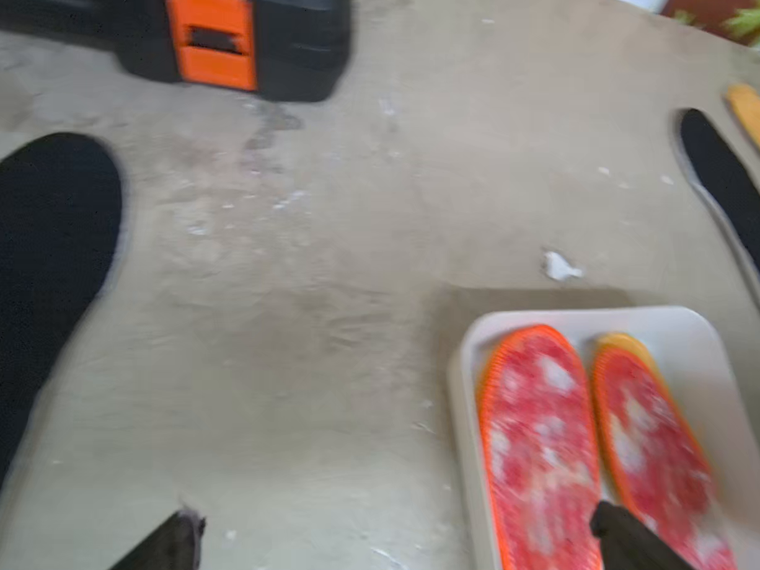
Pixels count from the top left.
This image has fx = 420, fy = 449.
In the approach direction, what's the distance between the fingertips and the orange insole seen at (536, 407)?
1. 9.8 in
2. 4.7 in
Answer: 2
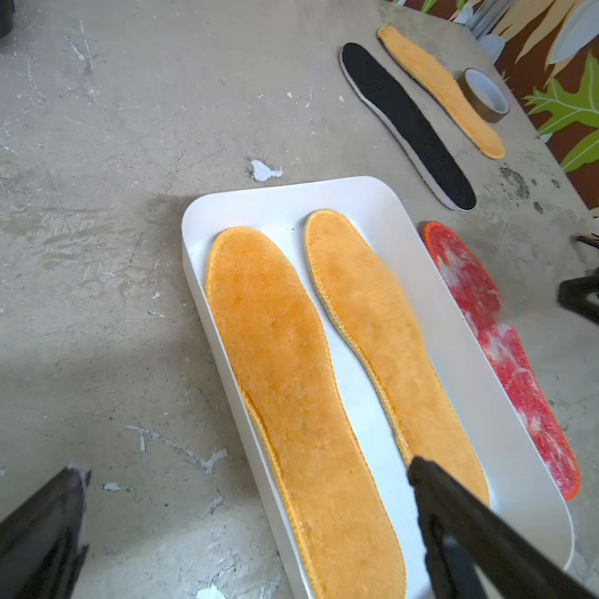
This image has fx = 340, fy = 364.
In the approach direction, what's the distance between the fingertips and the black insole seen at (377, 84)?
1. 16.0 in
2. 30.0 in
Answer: 1
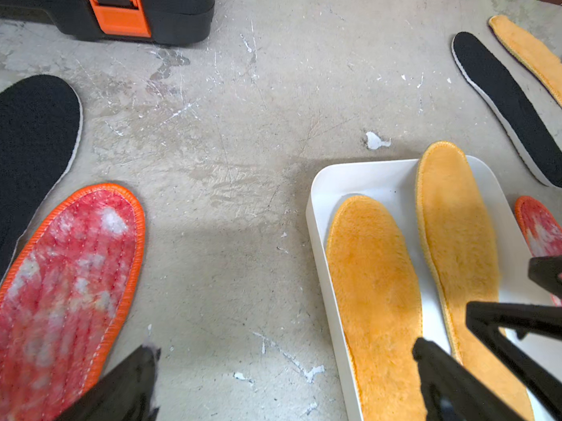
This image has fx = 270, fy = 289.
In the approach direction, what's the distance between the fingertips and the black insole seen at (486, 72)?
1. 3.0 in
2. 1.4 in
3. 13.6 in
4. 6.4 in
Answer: 3
